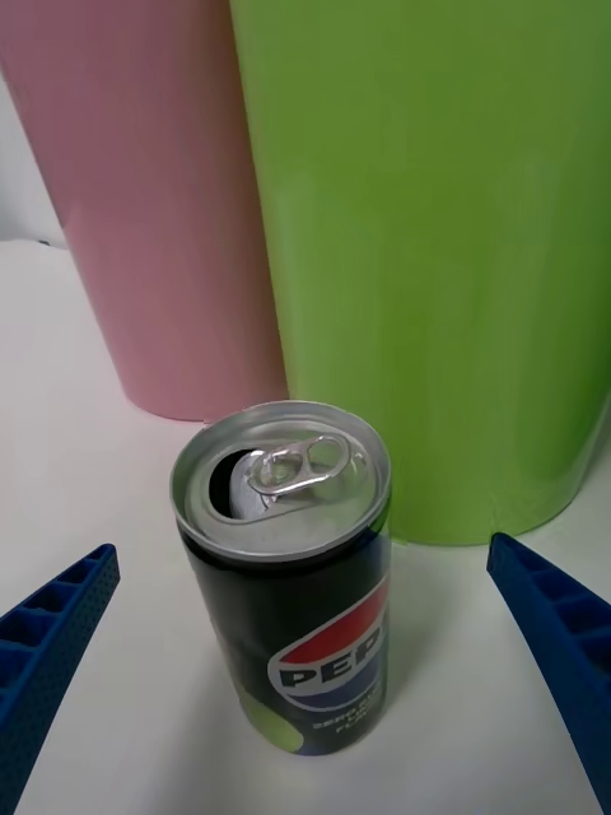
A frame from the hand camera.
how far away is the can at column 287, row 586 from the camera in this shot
10.2 cm
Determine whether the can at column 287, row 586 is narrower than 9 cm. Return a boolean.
True
